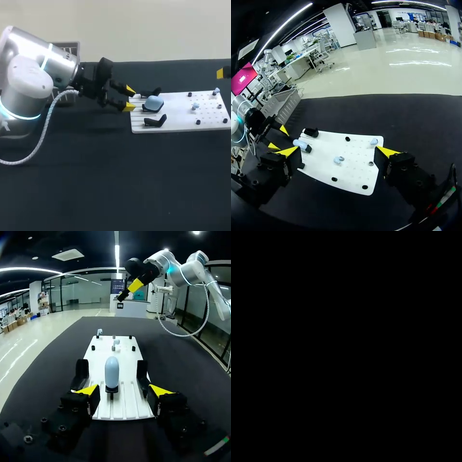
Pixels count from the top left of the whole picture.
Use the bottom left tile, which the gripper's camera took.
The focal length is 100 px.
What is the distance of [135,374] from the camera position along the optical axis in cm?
21.2

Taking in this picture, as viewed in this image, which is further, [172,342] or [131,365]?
[172,342]

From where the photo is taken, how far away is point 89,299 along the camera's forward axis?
4843 mm

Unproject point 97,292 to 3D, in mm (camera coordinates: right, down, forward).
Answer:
(-1024, -2766, 4689)

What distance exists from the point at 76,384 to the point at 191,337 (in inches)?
21.71

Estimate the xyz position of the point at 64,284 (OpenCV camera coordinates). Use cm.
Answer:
(-300.3, -347.6, 440.3)

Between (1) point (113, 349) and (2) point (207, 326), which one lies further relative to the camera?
(2) point (207, 326)

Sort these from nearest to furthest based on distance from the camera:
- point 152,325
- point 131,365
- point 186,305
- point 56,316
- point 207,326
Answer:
point 131,365, point 152,325, point 207,326, point 186,305, point 56,316

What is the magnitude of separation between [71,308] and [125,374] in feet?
19.101

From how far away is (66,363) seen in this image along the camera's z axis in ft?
0.822

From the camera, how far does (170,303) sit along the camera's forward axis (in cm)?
269.1

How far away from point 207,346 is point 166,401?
2.755 metres

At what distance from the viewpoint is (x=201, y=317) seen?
195.9cm

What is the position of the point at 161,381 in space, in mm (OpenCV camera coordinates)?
(99, 76, 198)

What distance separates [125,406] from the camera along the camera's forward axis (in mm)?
144

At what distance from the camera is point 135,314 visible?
8.037 feet

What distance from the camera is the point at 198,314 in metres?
2.092

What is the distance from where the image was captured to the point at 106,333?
1.402 feet

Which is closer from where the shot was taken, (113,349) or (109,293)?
(113,349)

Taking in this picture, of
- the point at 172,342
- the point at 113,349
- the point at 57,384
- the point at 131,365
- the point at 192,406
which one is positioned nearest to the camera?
the point at 192,406

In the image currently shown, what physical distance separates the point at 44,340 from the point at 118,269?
470.6 centimetres

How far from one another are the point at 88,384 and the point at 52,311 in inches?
253.55

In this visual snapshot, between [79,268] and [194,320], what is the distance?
5692mm
